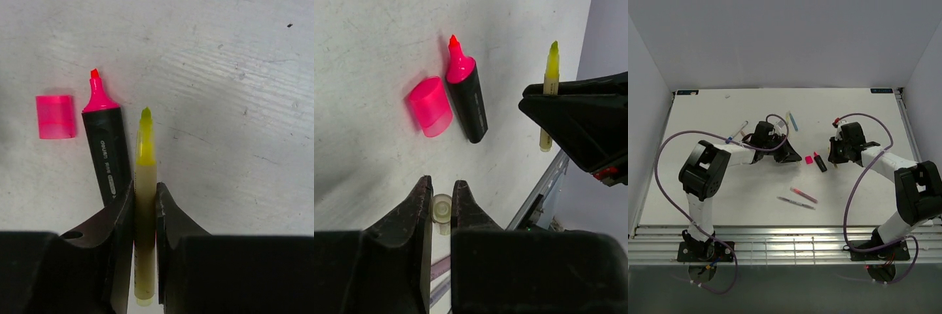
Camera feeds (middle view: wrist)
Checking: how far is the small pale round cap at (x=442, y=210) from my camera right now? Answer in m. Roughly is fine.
0.13 m, roughly.

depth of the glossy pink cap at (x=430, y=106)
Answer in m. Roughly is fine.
0.17 m, roughly.

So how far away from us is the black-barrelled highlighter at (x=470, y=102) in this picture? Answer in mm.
The black-barrelled highlighter at (x=470, y=102) sits about 207 mm away.

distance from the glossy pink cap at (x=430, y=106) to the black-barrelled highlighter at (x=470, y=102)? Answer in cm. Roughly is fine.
It's about 5 cm.

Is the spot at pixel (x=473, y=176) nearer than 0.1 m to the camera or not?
no

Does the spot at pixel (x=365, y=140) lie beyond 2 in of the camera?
yes

